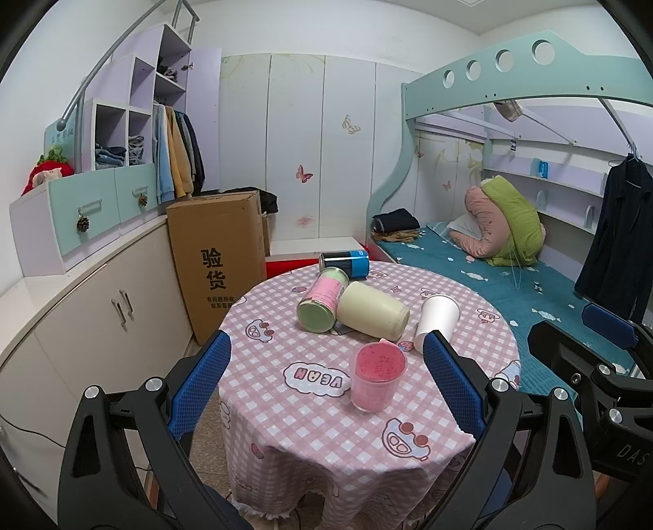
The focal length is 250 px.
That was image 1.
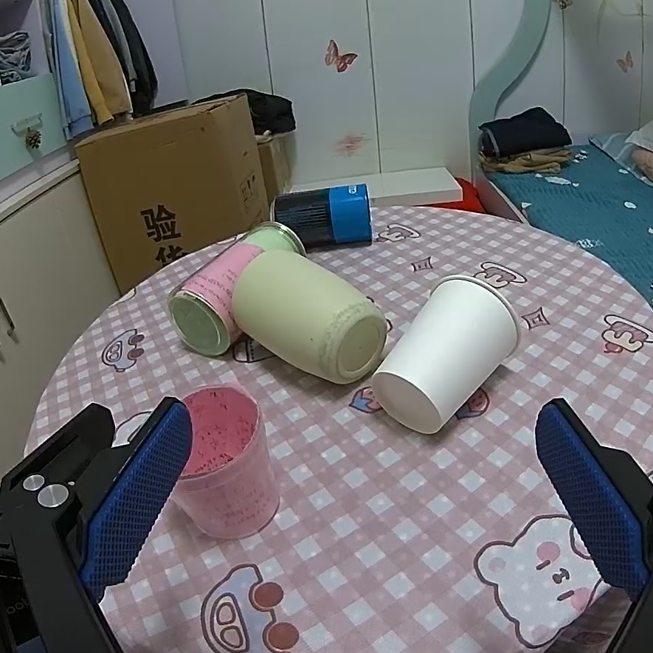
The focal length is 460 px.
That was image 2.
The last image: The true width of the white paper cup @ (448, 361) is 5.9 centimeters.
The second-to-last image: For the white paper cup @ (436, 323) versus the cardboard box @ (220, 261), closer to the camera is the white paper cup.
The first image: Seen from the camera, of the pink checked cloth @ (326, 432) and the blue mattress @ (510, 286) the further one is the blue mattress.
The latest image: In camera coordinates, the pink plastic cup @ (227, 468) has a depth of 18.8 centimeters.
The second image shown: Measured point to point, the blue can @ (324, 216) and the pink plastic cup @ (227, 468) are 35.0 centimeters apart.
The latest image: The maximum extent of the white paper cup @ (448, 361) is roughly 10.5 centimeters.
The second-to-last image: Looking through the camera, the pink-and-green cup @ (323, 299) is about 40.1 centimeters away.
